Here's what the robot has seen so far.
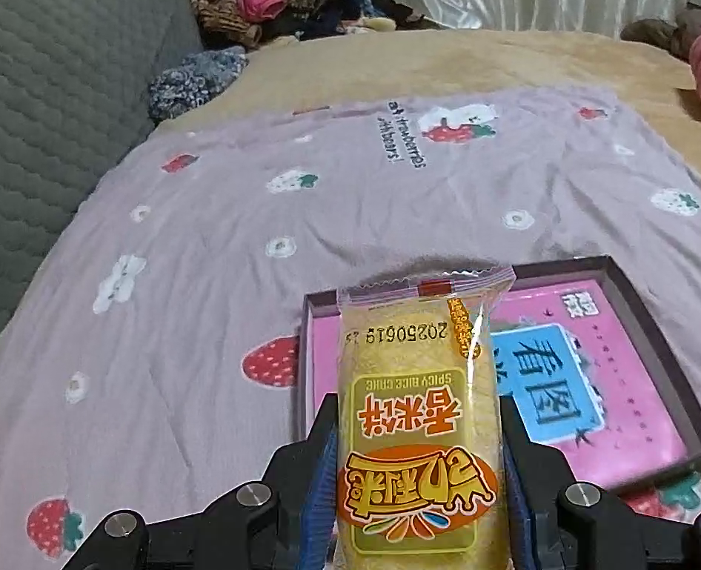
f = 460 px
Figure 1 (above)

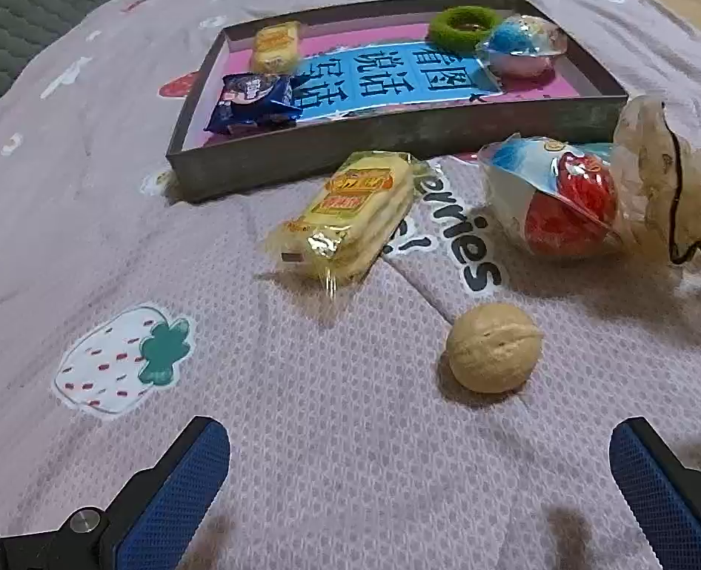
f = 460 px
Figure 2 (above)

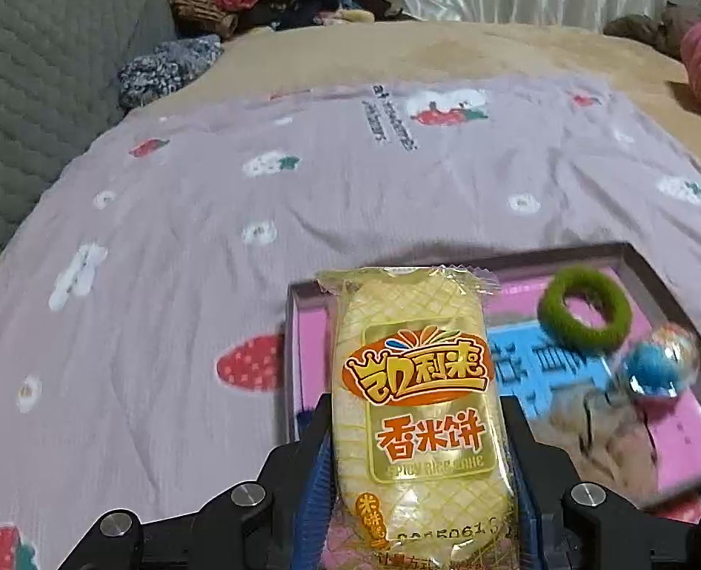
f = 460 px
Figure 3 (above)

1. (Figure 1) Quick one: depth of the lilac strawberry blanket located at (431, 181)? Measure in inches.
approx. 22.7 inches
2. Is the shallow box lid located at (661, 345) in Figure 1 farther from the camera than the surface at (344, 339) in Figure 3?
yes
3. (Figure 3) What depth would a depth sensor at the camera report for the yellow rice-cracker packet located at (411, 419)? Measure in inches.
approx. 3.8 inches
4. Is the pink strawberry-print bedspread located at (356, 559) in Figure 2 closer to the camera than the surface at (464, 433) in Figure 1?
no
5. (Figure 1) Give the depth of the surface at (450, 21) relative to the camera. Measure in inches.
approx. 78.2 inches
